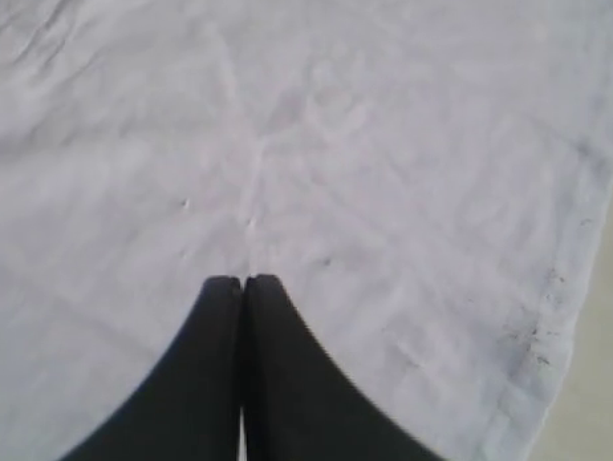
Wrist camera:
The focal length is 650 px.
**Question:** depth from camera for the hem at (599, 184)
Give it in cm. Just the number.
**Answer:** 37

**Question:** how far sideways is the hem at (599, 184) from the tool tip
Give it in cm.
**Answer:** 20 right

